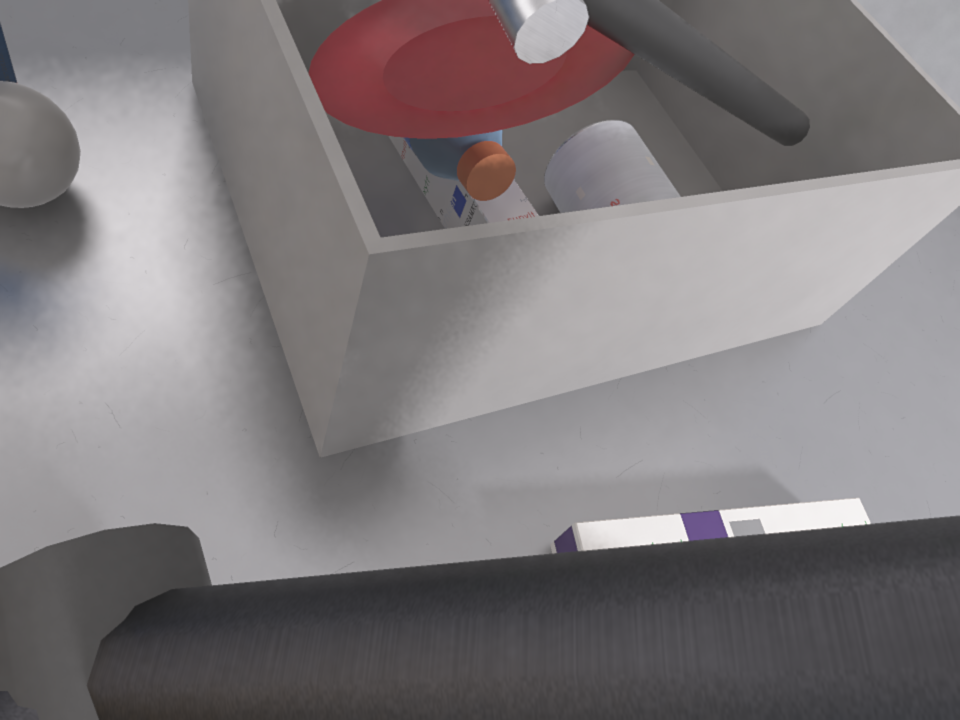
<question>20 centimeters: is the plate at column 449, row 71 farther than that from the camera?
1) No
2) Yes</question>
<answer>2</answer>
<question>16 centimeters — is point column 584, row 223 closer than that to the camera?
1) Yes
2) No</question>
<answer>2</answer>
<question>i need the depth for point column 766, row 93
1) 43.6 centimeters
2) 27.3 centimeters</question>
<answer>1</answer>
